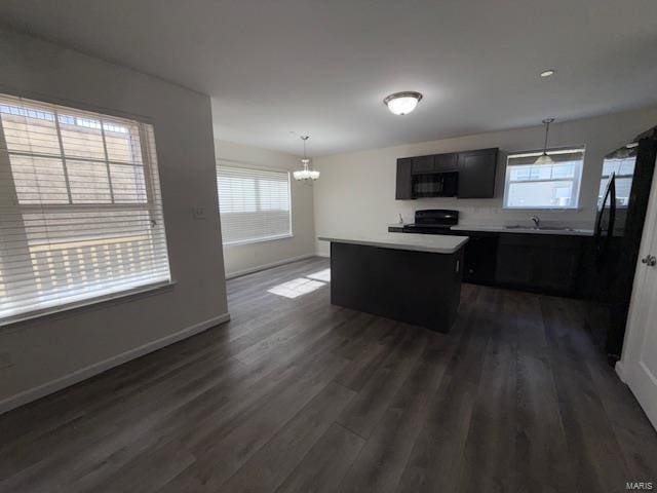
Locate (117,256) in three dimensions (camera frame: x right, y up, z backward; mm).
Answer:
(-1785, -83, -2145)

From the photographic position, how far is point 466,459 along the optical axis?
133 cm

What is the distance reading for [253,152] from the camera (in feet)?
16.2

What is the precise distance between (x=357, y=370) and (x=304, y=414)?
59 centimetres

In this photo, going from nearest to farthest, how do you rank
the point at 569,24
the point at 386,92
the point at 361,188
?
the point at 569,24 → the point at 386,92 → the point at 361,188

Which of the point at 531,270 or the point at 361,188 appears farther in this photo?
the point at 361,188

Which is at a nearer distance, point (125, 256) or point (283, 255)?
point (125, 256)

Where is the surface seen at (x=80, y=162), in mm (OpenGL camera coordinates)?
(-1870, 631, -1912)

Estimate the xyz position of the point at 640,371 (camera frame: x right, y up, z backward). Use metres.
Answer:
(2.11, -0.84, -1.72)

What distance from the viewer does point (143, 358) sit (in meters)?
2.26

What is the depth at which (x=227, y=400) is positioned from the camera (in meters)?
1.77

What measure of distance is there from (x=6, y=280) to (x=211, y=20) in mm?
2150

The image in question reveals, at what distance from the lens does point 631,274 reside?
6.33 ft

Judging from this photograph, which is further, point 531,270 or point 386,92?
point 531,270

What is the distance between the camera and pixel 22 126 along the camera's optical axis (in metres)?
1.68

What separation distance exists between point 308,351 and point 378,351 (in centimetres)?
64

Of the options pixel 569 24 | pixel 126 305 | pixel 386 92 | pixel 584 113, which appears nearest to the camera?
pixel 569 24

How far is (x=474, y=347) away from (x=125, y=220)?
331 cm

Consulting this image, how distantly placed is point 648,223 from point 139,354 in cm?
416

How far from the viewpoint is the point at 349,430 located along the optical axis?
1.52m

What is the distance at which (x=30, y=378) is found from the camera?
1.78 meters

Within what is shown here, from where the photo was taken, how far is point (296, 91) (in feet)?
8.43

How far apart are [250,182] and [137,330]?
3.38 m
